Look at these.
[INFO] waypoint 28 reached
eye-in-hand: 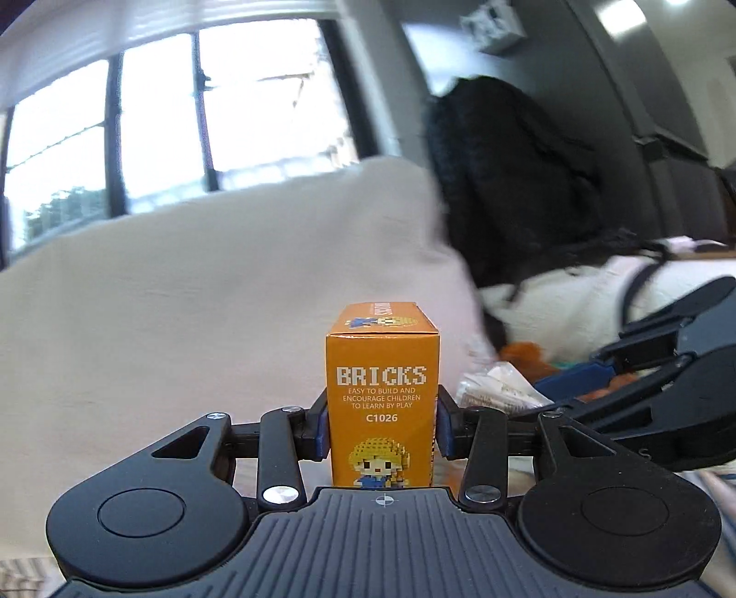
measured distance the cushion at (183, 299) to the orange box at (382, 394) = 42.1 cm.
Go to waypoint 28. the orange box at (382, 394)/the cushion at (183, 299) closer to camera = The orange box.
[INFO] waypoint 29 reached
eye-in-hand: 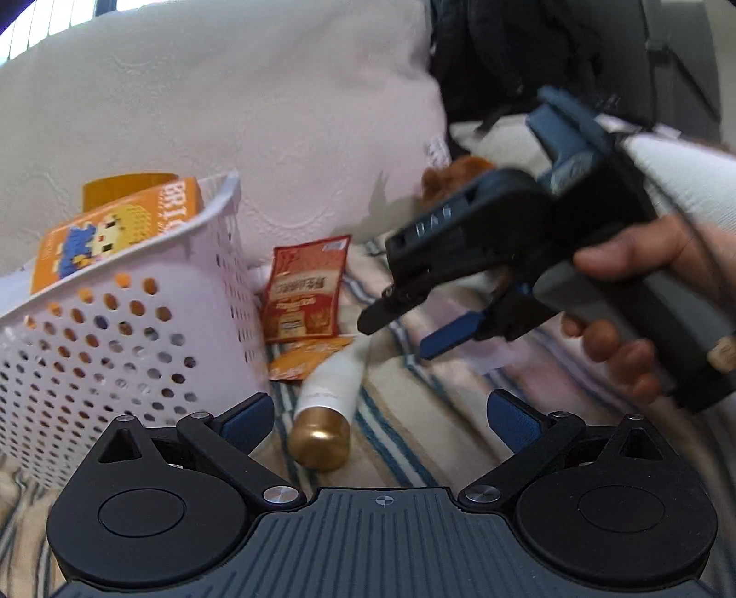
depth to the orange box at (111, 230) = 14.1 cm.
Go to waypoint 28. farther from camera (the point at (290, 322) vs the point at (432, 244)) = The point at (432, 244).
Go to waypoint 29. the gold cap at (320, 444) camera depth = 19.1 cm.
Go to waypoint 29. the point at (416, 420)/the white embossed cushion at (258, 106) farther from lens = The white embossed cushion at (258, 106).
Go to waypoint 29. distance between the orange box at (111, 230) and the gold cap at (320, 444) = 17.3 cm.
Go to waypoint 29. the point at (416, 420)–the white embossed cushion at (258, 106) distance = 41.1 cm.
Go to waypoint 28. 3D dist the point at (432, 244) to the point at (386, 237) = 8.8 cm.
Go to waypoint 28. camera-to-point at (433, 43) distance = 80.0 cm.
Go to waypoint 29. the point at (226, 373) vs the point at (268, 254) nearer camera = The point at (226, 373).
